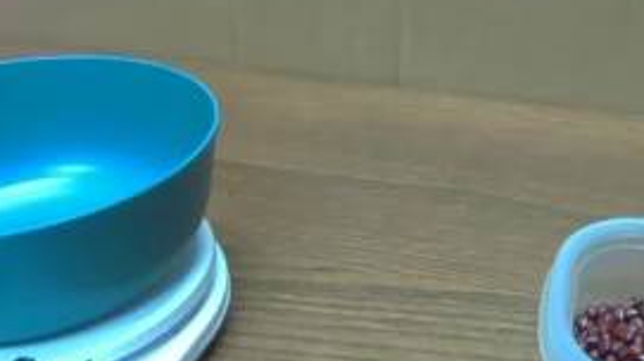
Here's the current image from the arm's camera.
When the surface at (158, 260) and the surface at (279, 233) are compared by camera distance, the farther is the surface at (279, 233).
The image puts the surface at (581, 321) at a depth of 317 millimetres.
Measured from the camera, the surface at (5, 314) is 310 millimetres away.
